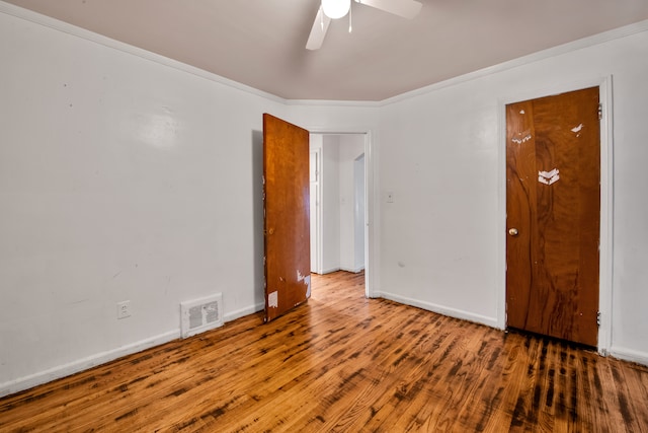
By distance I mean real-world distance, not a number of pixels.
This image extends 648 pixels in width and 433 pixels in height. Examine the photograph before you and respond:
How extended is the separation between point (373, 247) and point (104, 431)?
2.73 m

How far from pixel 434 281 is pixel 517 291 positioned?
0.73m

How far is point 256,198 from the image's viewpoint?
305 centimetres

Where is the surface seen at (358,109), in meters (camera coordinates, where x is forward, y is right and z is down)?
(3.40, 0.42, -1.28)

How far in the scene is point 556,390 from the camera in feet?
5.69

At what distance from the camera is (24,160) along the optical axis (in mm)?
1794

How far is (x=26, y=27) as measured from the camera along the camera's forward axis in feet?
5.89

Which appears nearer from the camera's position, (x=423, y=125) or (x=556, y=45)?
(x=556, y=45)

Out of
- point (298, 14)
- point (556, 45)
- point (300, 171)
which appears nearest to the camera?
point (298, 14)

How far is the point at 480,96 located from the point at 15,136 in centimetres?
352

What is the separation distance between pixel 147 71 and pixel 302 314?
2.58m

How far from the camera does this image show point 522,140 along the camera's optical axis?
2436mm

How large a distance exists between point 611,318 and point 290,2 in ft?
10.1

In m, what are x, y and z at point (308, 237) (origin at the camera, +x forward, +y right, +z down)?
(3.45, -0.19, 0.26)

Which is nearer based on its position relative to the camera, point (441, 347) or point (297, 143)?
point (441, 347)

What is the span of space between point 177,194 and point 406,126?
2430mm

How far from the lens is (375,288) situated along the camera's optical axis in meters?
3.46

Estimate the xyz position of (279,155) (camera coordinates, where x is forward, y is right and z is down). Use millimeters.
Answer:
(2918, -450, -620)

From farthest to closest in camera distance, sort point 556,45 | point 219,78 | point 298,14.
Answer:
point 219,78
point 556,45
point 298,14

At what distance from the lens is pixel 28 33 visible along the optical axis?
1.80 m

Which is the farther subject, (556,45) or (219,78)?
(219,78)

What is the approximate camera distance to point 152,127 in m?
2.31

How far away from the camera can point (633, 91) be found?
6.54 feet
